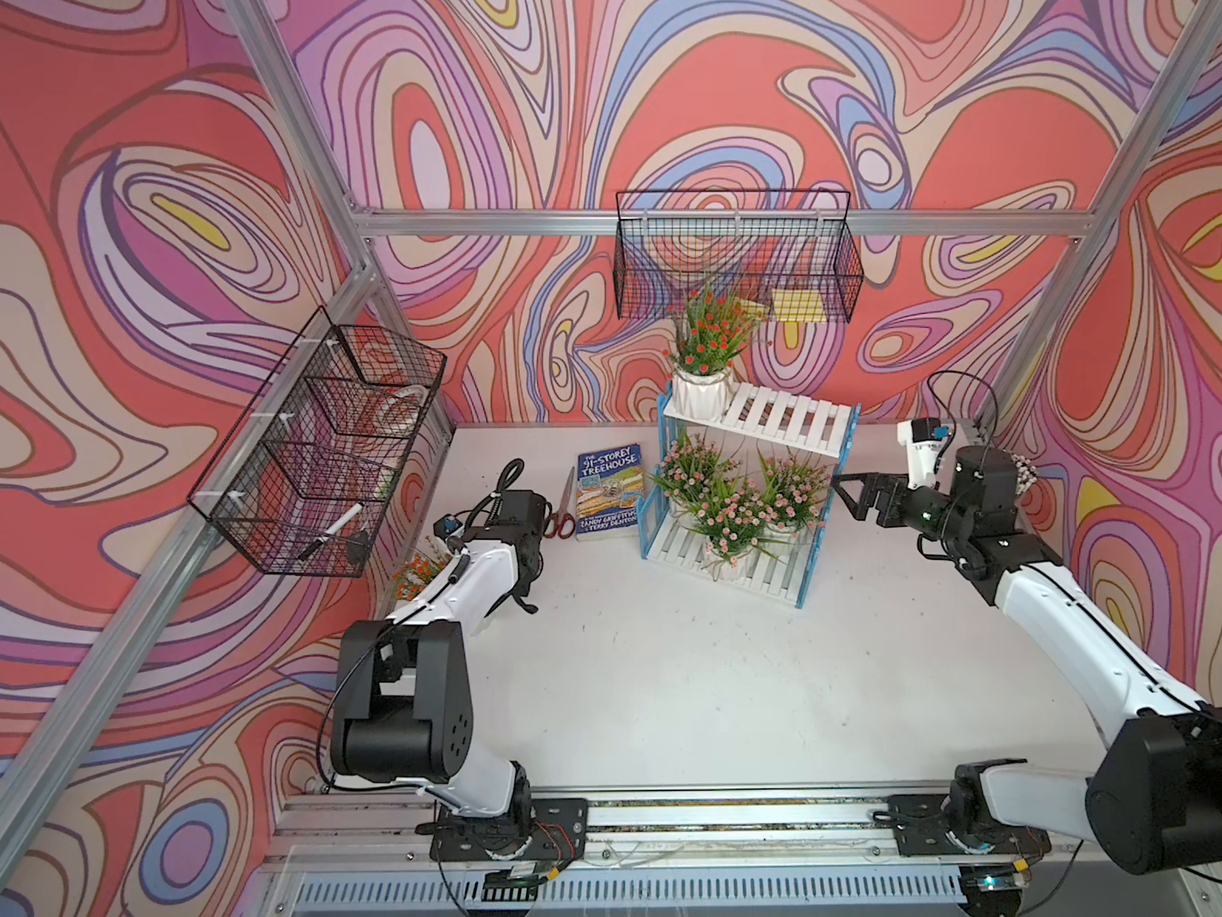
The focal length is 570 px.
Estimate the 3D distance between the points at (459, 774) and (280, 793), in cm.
43.8
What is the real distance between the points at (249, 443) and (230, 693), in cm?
30.3
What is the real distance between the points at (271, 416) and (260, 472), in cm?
7.4
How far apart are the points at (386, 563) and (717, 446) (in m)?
0.643
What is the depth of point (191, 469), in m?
0.626
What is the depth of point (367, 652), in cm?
45.3
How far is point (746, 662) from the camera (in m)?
0.900
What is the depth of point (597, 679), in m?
1.369
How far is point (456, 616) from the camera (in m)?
0.506
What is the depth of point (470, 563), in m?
0.592
